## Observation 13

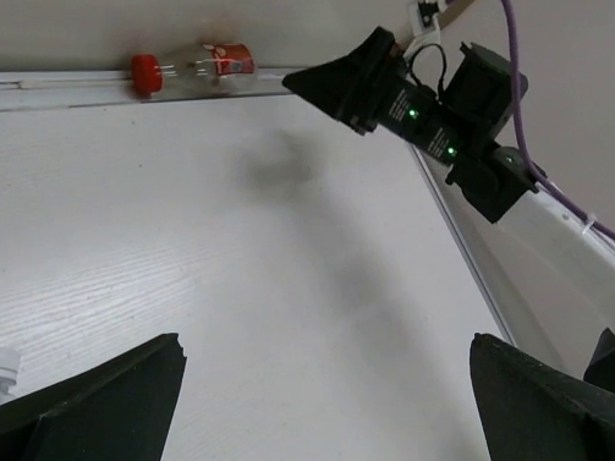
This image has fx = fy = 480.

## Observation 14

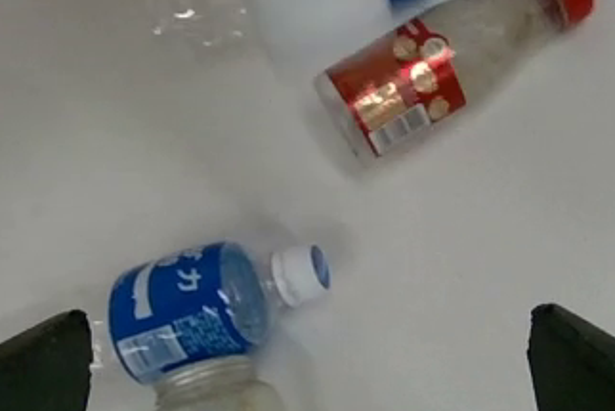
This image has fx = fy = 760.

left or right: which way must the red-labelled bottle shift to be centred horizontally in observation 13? Right.
